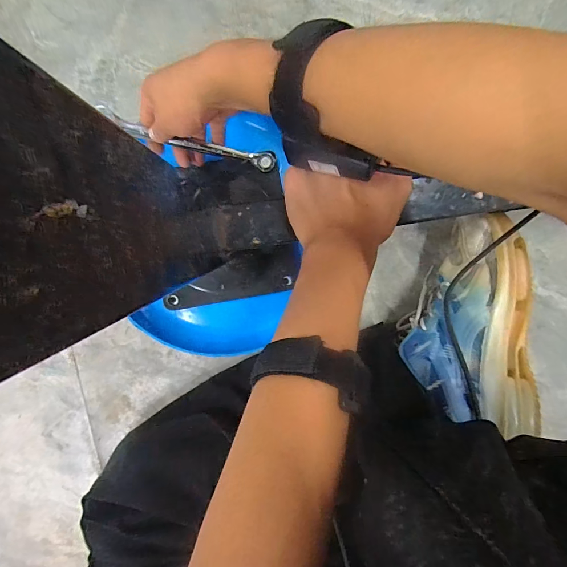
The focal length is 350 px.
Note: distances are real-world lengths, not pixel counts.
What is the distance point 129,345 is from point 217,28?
397 mm

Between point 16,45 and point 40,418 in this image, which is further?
point 40,418

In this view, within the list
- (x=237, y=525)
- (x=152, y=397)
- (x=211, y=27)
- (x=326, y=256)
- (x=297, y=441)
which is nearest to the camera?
(x=237, y=525)

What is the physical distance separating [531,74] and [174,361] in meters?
0.442

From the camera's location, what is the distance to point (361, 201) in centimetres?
26.6

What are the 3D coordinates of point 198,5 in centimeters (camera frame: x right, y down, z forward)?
(-9.7, -31.8, 39.7)

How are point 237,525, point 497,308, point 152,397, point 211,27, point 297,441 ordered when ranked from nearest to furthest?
point 237,525, point 297,441, point 497,308, point 211,27, point 152,397

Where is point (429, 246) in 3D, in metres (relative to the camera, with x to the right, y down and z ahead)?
(0.184, -0.047, 0.434)

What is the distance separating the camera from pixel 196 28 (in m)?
0.398

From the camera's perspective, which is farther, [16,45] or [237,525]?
[16,45]

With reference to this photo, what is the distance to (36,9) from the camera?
1.312 ft

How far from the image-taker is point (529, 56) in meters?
0.118

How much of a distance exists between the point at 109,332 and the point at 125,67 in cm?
32.2

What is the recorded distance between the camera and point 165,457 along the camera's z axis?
0.392 meters

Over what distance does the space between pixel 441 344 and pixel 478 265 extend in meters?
0.092

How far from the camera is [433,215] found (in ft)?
0.974

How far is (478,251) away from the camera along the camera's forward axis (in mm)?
358

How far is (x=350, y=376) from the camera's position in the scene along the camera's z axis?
0.662 ft

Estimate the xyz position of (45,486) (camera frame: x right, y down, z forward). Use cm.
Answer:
(-33.4, 28.6, 48.6)

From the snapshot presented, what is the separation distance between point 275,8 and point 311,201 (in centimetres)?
28.3

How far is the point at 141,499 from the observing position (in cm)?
37.2

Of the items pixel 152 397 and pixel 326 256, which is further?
pixel 152 397

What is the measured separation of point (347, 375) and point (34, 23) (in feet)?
1.713
